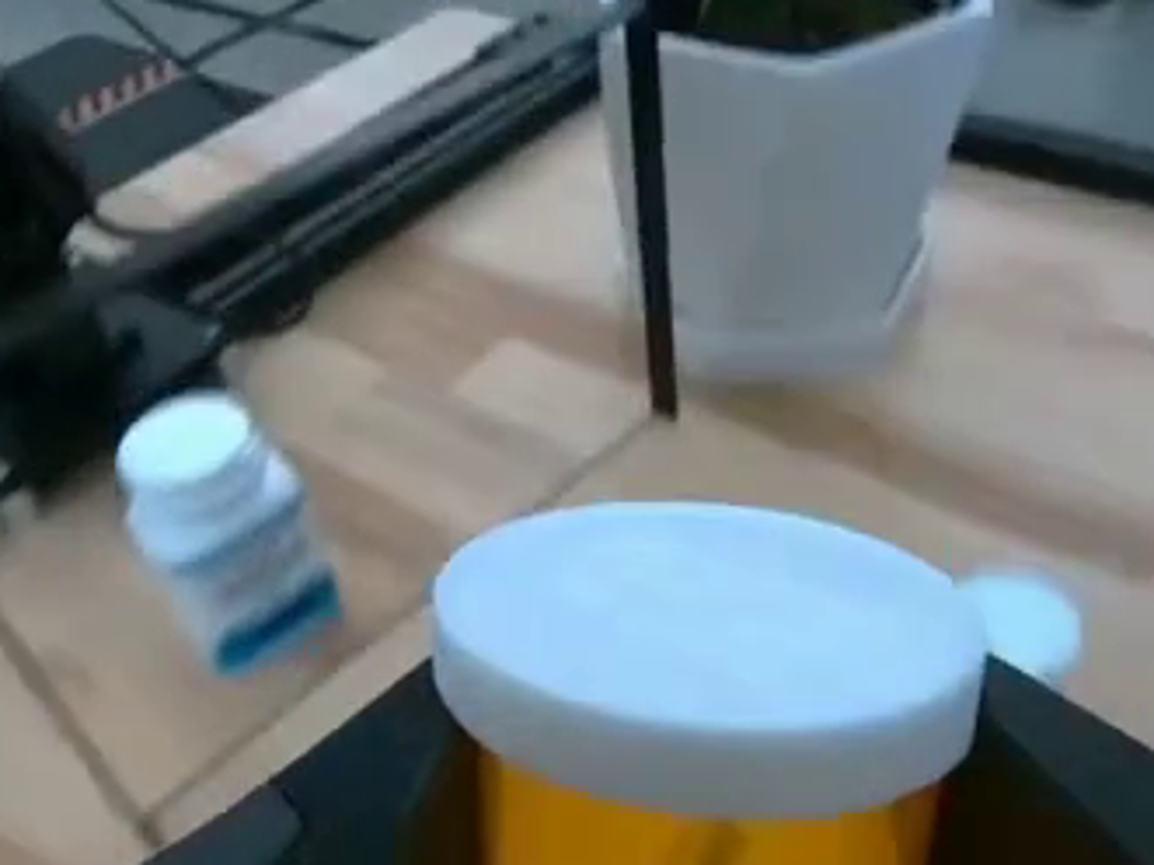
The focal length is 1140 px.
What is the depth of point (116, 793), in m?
0.344
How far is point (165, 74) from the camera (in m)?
2.450
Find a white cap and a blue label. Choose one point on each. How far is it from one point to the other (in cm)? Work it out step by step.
White cap: at (709, 653), depth ≈ 8.9 cm
Blue label: at (277, 622), depth ≈ 37.5 cm
Difference in the image plane ≈ 11.3 cm
Depth difference = 37.5 − 8.9 = 28.6 cm
Distance = √(difference in the image plane² + depth difference²) = √(11.3² + 28.6²) = 30.8 cm
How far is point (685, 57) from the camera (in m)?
0.377
